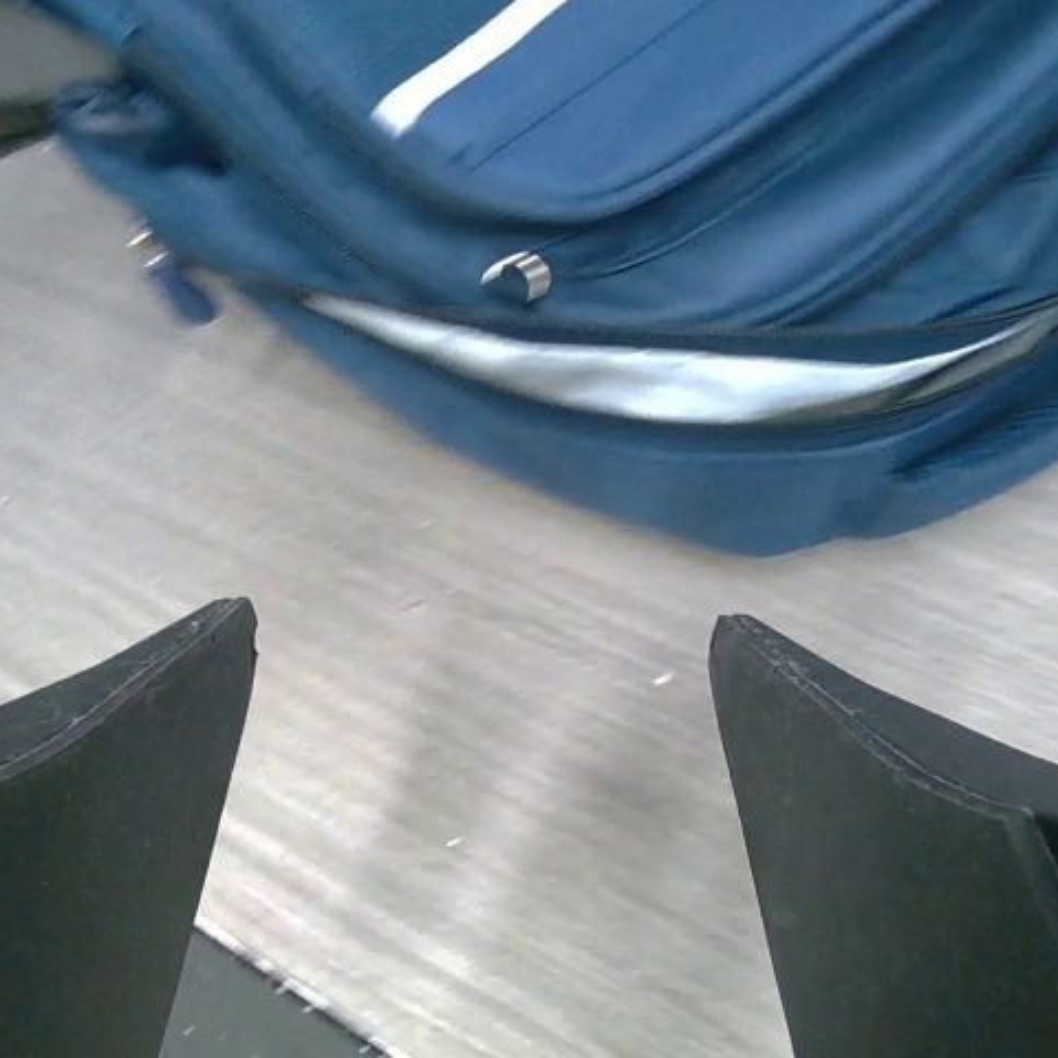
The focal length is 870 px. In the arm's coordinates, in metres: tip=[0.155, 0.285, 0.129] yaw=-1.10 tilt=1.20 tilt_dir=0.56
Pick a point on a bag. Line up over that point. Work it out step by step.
Bag: at (713, 135)
Where the gripper would land: (565, 707)
Error right in the image ≈ 0.047 m
Error up in the image ≈ 0.105 m
Image right, in the arm's axes = (cos(yaw), sin(yaw)) = (cos(-1.10), sin(-1.10)) = (0.454, -0.891)
Image up, in the arm's axes = (-sin(yaw), cos(yaw)) = (0.891, 0.454)
Move = error right × image right + error up × image up = 0.047 × (0.454, -0.891) + 0.105 × (0.891, 0.454) = (0.115, 0.006) m
Goal = tip + move = (0.155, 0.285) + (0.115, 0.006) = (0.270, 0.291) m
Distance to move = √(0.115² + 0.006²) = 0.115 m
Lined up before the move (within 0.02 m)? 0.115 ≥ 0.02, so no
